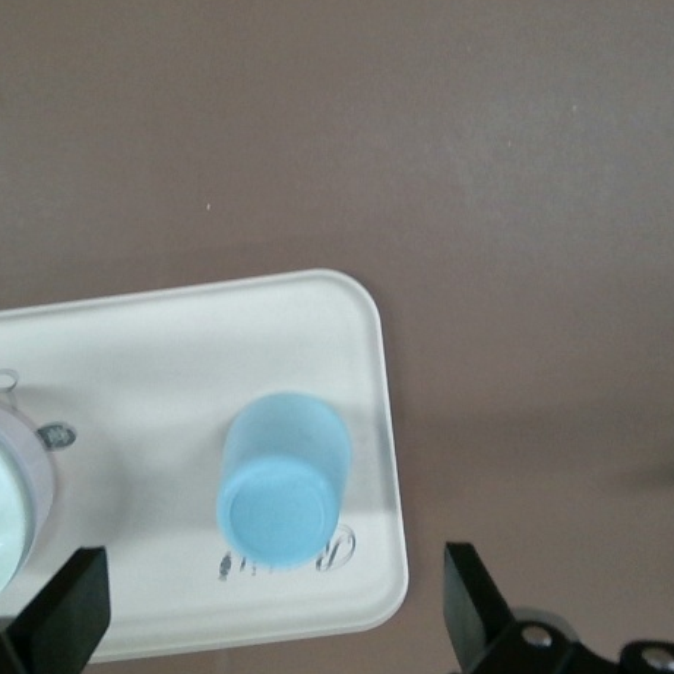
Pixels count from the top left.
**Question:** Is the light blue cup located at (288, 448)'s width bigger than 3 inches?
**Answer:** No.

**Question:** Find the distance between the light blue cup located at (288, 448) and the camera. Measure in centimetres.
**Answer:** Estimated at 27 centimetres.

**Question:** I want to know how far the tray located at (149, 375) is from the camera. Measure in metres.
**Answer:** 0.33 metres or so.

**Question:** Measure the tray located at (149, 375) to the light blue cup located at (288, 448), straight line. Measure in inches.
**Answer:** It comes to 4 inches.

